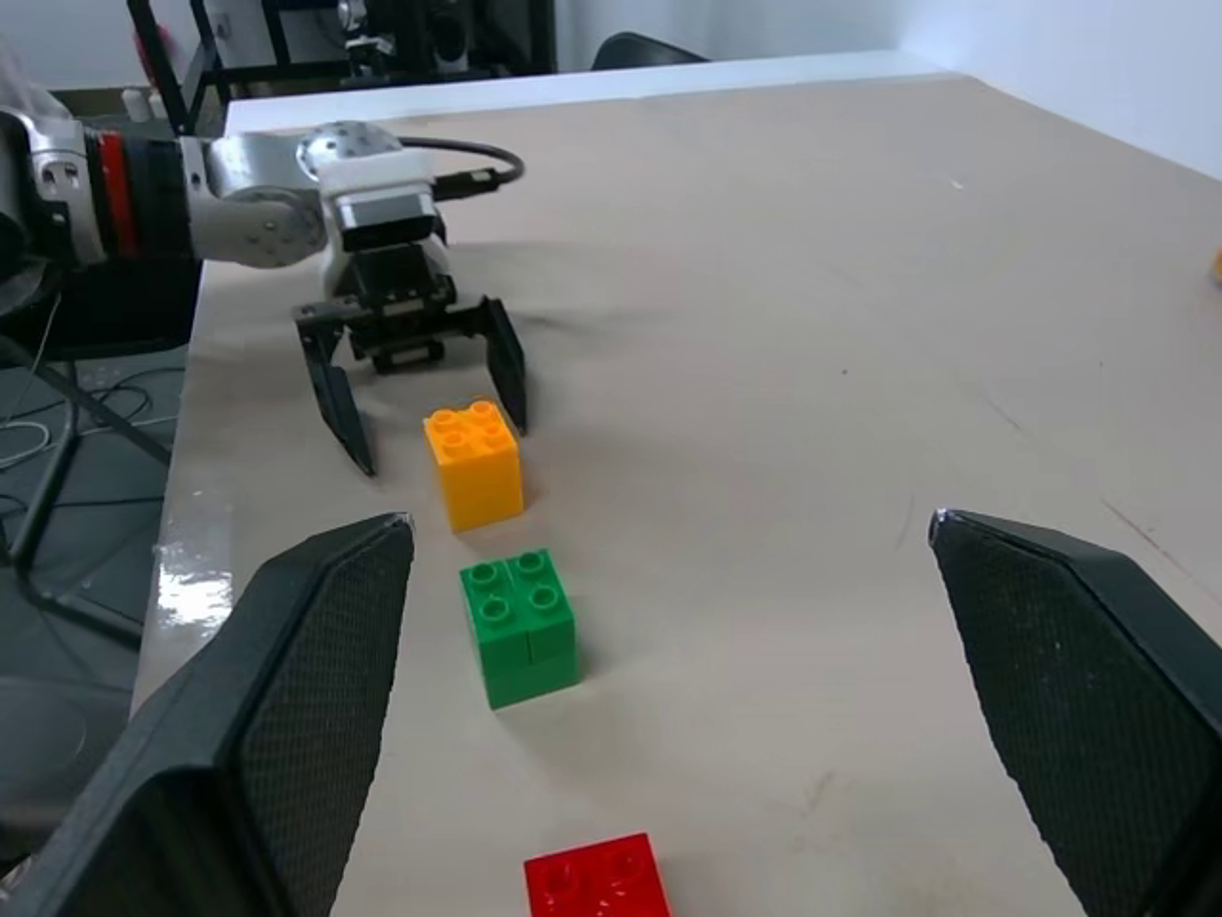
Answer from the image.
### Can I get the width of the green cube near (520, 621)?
0.030 metres.

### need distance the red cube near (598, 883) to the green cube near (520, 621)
0.075 metres.

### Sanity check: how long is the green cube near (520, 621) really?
0.046 metres.

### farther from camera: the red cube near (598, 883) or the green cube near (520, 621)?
The green cube.

